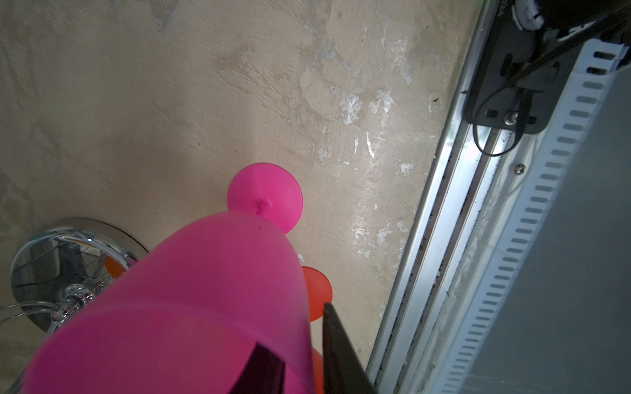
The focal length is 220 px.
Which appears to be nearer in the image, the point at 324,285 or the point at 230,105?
the point at 230,105

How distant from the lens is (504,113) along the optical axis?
0.19 meters

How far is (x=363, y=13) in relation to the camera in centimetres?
17.6

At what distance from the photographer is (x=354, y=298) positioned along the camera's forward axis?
0.848 ft

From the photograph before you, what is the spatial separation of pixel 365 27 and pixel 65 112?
269 millimetres

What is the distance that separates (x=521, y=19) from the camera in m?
0.16

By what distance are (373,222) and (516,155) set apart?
14.4cm

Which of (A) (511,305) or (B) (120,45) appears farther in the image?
(A) (511,305)

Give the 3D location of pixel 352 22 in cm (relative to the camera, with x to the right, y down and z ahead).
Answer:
(4.0, -12.6, 17.7)

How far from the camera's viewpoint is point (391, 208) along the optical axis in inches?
8.86

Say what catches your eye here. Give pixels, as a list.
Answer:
- pink plastic wine glass (204, 290)

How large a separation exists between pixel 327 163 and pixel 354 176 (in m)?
0.03

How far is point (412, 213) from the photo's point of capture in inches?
8.93

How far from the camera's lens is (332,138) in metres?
0.20

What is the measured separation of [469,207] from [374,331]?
0.575 ft

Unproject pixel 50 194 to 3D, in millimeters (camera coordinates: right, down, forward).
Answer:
(-250, 4, 219)

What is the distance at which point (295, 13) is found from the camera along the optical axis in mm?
175

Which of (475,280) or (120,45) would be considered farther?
(475,280)
